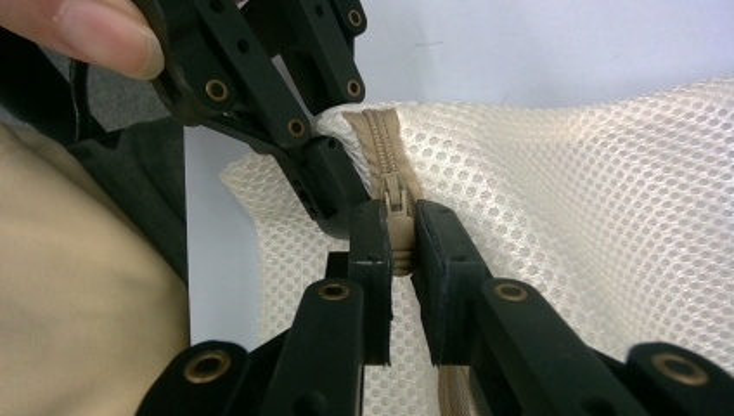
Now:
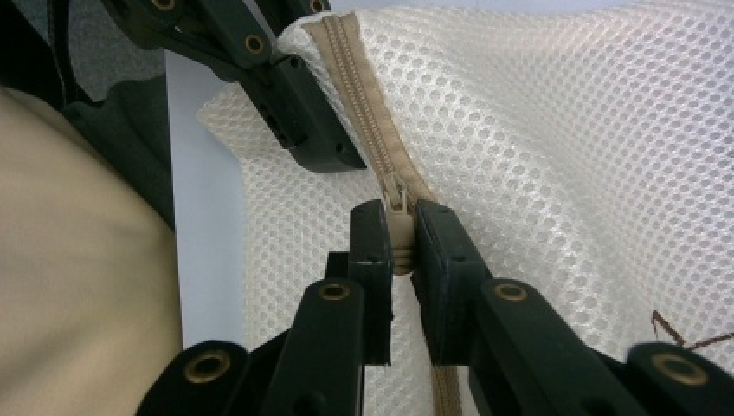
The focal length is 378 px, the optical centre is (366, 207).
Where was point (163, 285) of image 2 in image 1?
[171, 340]
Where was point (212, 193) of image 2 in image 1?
[227, 255]
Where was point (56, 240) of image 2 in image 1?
[64, 294]
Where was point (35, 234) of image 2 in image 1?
[44, 289]
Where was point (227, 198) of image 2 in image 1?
[243, 261]
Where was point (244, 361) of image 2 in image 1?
on the gripper
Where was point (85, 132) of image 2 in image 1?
[97, 176]
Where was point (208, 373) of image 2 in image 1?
on the gripper
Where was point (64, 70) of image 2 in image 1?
[78, 105]
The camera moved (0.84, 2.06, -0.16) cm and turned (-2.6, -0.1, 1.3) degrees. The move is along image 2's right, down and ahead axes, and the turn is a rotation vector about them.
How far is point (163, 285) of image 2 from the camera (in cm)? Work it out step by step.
Same point in image 1: (171, 340)
Lens distortion: small
Without the rotation = (171, 340) rotated by (2.6, 0.1, -1.3) degrees = (178, 325)
Shift in y = 325 − 285 = 40 px
Pixels from centre = 325 − 207 = 118 px
Depth = (focal length × move down − pixels from centre × move ahead) ÷ shift = (378 × 2.06 − 118 × (-0.16)) ÷ 40 = (778.68 − (-18.88)) ÷ 40 = 797.56 ÷ 40 = 19.9 cm
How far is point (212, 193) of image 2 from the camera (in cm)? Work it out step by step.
Same point in image 1: (227, 255)
Lens distortion: small
Without the rotation = (227, 255) rotated by (2.6, 0.1, -1.3) degrees = (229, 241)
Shift in y = 241 − 193 = 48 px
Pixels from centre = 241 − 207 = 34 px
Depth = (focal length × move down − pixels from centre × move ahead) ÷ shift = (378 × 2.06 − 34 × (-0.16)) ÷ 48 = (778.68 − (-5.44)) ÷ 48 = 784.12 ÷ 48 = 16.3 cm
